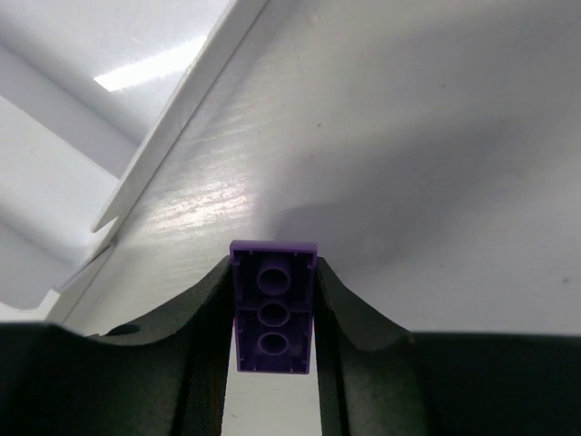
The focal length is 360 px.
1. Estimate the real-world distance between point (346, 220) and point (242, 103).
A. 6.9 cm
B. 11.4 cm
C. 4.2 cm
A.
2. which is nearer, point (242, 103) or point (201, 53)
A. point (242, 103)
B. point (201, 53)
B.
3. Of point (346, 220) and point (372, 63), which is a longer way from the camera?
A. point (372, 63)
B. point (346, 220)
B.
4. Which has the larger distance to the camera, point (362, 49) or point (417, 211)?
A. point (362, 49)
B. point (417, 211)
B.
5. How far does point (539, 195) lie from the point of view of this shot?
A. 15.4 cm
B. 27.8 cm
A.
